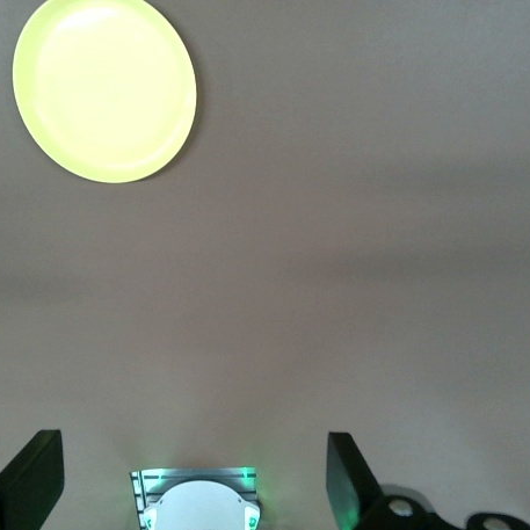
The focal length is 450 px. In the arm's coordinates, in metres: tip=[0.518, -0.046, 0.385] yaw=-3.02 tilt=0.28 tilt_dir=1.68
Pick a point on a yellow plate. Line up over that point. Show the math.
Yellow plate: pixel (104, 81)
Spot straight below the gripper: (218, 202)
Offset right in the image ≈ -0.115 m
Offset up in the image ≈ 0.131 m
Image right, in the arm's axes = (cos(yaw), sin(yaw)) = (cos(-3.02), sin(-3.02)) = (-0.993, -0.121)
Image up, in the arm's axes = (-sin(yaw), cos(yaw)) = (0.121, -0.993)
Move = offset right · image right + offset up · image up = -0.115 · (-0.993, -0.121) + 0.131 · (0.121, -0.993) = (0.130, -0.116) m
New position = tip + move = (0.518, -0.046) + (0.130, -0.116) = (0.648, -0.162) m
Distance to move = √(0.130² + (-0.116)²) = 0.174 m
Lined up to begin with (within 0.02 m)? 0.174 ≥ 0.02, so no
